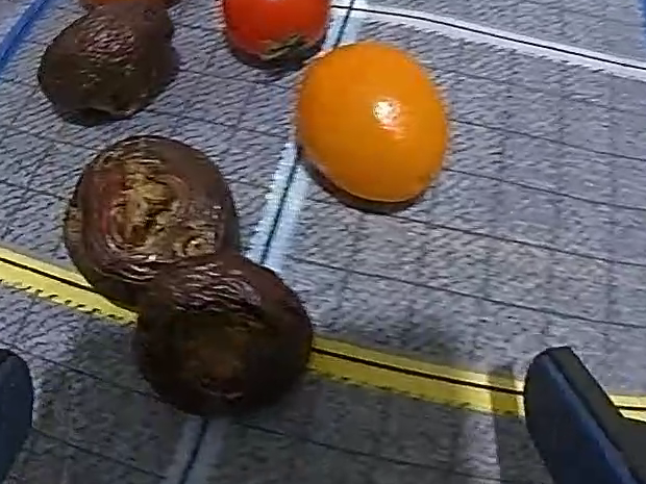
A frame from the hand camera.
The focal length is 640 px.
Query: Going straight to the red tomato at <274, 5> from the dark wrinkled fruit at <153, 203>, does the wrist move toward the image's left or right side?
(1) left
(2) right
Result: 2
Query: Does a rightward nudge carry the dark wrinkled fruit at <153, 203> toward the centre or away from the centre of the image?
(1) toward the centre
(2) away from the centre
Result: 1
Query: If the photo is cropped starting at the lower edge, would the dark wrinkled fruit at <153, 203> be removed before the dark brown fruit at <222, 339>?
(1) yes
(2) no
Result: 2
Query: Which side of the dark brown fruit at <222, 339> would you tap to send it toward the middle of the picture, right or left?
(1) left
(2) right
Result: 1
